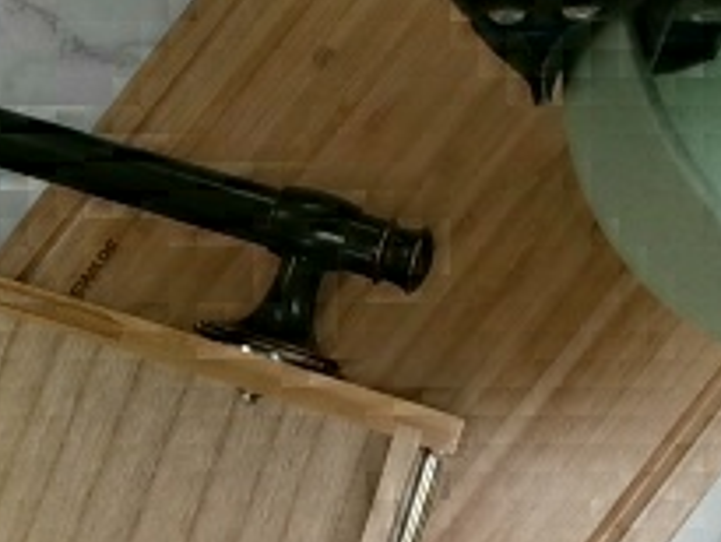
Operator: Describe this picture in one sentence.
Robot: A wooden drawer with a dark metal handle sits over a wooden board on a marbled surface, with part of a pale green round object and black gripper parts at the upper right.
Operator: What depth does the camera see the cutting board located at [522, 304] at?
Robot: 44 cm
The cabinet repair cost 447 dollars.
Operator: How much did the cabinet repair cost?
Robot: The cabinet repair cost 447 dollars.
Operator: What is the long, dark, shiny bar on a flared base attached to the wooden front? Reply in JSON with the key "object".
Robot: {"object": "handle"}
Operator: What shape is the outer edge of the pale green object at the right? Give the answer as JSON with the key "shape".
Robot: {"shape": "curved"}
